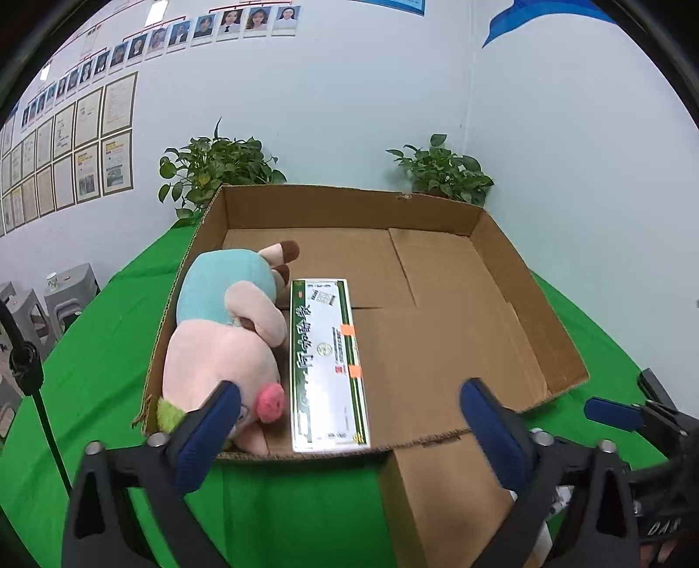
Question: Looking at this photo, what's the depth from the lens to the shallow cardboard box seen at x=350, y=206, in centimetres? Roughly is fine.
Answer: 42

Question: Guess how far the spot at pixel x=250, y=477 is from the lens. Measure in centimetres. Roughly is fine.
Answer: 19

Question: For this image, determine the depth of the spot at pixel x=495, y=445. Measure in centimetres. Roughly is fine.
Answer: 7

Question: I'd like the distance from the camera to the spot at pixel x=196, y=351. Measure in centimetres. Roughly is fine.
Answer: 17

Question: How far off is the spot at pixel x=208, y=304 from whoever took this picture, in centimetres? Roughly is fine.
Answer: 20

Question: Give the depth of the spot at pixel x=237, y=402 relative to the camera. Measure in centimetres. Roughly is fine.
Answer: 10

